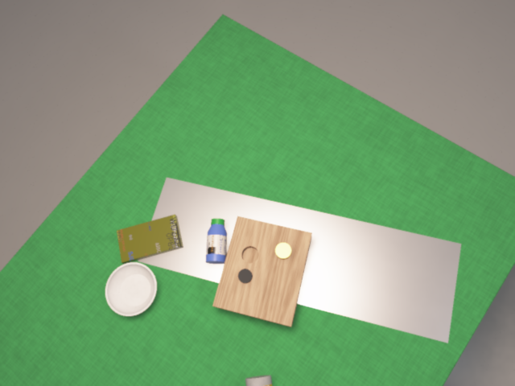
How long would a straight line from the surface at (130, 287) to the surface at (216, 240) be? 0.218 meters.
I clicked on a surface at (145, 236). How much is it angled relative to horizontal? 0°.
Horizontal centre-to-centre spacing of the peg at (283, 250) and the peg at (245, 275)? 0.092 meters.
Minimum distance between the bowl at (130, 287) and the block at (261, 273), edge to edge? 0.128 meters.
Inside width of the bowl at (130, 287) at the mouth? 0.104 meters.
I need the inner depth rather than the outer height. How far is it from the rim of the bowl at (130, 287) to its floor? 0.026 meters.
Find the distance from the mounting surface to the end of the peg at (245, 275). 0.009 meters.
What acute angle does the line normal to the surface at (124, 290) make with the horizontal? 89°.
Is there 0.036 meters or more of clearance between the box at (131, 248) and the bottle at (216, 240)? Yep.
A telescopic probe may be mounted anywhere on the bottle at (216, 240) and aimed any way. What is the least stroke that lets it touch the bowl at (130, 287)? 0.110 meters.
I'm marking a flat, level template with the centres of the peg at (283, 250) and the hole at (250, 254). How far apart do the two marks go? 0.069 meters.
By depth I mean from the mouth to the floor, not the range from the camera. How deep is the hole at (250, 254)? 0.018 meters.
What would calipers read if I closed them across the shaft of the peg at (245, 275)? 0.029 meters.
